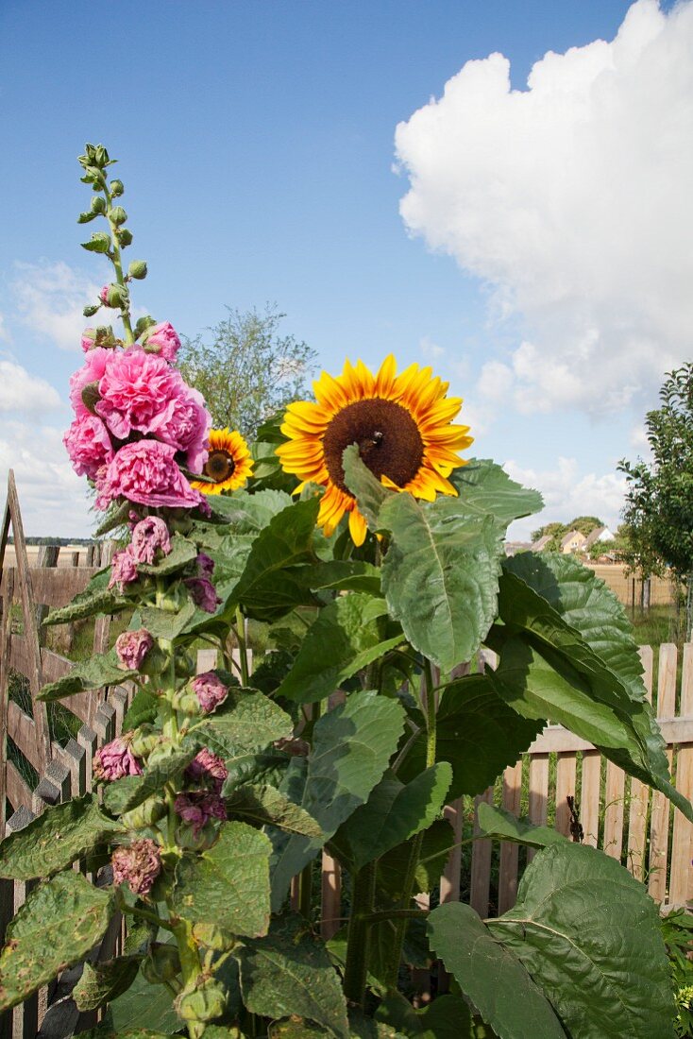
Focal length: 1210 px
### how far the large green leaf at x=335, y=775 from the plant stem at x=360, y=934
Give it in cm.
The distance separating the large green leaf at x=335, y=775 and the plant stem at x=360, y=934 is roughly 29.3cm.

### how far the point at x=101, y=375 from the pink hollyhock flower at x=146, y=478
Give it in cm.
The distance separating the point at x=101, y=375 and the pink hollyhock flower at x=146, y=478 is roughly 12.3cm.

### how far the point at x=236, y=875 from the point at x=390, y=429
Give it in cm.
The distance separating the point at x=236, y=875 and the point at x=390, y=429 is roughly 73.0cm.

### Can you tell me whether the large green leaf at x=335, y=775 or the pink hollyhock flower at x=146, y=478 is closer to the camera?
In the depth comparison of the large green leaf at x=335, y=775 and the pink hollyhock flower at x=146, y=478, the closer one is the pink hollyhock flower.

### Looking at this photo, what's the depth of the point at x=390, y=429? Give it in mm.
The camera is separated from the point at x=390, y=429 by 1632mm.

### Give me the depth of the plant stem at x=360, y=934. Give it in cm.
The plant stem at x=360, y=934 lies at roughly 149.4cm from the camera.

